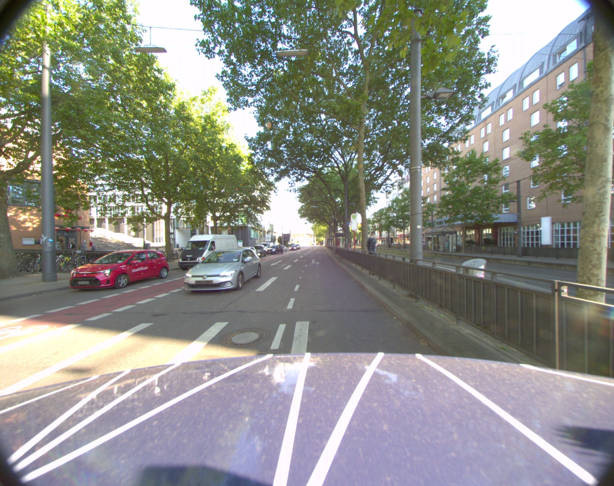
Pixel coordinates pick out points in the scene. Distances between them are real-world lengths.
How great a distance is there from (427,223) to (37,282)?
42518mm

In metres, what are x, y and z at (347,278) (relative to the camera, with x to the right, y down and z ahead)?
(1.82, 1.51, 9.98)

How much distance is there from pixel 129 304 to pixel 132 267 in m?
2.91

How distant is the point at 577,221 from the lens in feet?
80.1

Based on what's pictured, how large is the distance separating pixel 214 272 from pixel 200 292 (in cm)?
77

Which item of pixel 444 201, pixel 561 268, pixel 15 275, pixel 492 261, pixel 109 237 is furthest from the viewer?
pixel 109 237

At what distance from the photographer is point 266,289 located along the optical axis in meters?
8.15

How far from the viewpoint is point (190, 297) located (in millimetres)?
7226

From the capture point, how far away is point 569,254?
14.4 meters

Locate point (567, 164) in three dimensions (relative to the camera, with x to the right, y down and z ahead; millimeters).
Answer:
(13757, -4303, 11432)

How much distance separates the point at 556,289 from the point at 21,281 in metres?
22.5

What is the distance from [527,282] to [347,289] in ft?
24.6

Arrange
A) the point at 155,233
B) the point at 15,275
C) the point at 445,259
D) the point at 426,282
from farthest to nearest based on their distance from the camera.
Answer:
the point at 155,233 > the point at 445,259 > the point at 15,275 > the point at 426,282

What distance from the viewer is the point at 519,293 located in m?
2.34

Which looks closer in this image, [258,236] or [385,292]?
[385,292]

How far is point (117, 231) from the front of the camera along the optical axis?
204 feet

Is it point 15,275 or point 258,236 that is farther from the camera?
point 258,236

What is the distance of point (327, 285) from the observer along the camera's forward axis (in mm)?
8568

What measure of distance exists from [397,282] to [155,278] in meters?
10.6

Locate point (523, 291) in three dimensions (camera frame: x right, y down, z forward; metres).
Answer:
(2.31, 0.50, 2.32)

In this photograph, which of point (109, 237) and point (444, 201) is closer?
point (444, 201)

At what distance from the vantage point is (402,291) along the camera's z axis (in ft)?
18.3

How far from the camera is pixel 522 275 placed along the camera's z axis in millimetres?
10503
